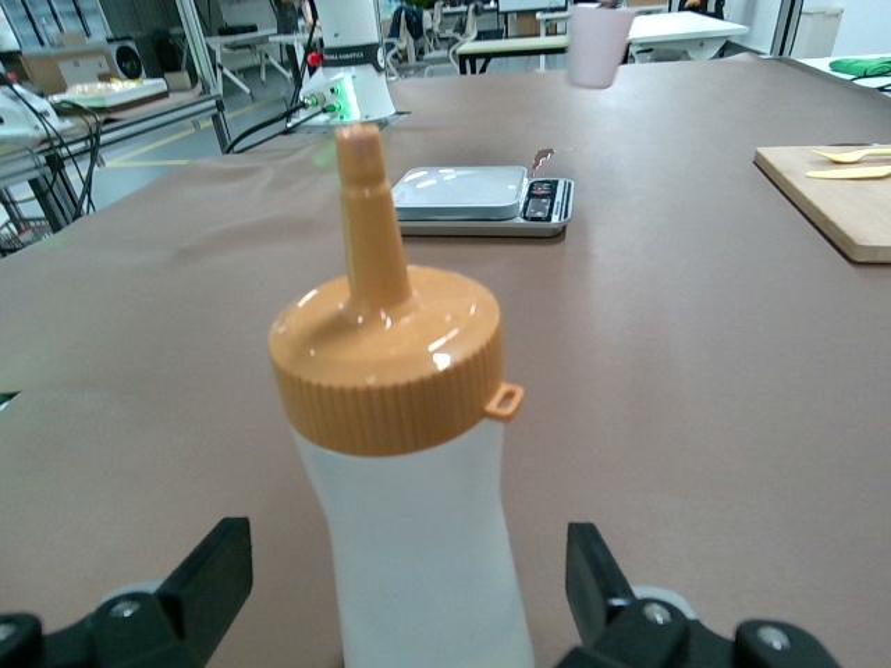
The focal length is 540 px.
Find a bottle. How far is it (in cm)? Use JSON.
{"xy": [397, 397], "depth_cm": 10.2}
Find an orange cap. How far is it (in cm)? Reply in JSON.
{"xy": [387, 365], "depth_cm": 10.3}
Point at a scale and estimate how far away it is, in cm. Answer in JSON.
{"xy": [437, 201], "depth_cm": 55.9}
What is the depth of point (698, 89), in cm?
118.6
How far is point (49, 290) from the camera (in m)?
0.53
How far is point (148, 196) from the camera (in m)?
0.79
